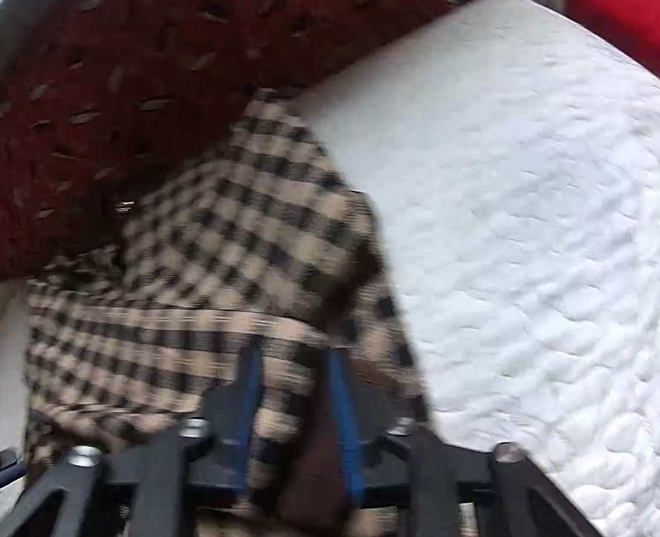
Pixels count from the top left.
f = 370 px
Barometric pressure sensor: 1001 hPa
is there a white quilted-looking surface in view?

Yes, there is.

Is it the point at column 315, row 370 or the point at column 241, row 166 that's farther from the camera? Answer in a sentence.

Comparing the point at column 241, row 166 and the point at column 315, row 370, the more distant object is the point at column 241, row 166.

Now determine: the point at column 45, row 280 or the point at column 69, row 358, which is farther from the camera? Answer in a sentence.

Of the point at column 45, row 280 and the point at column 69, row 358, the one with the larger depth is the point at column 45, row 280.

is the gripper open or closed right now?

The gripper is open, with a gap between its fingers.

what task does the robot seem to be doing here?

It seems to be grasping or handling a piece of cloth on a bed-like surface.

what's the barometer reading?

1001 hPa

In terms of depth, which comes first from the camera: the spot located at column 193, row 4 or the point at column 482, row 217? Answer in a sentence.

For the spot located at column 193, row 4 versus the point at column 482, row 217, closer to the camera is the point at column 482, row 217.

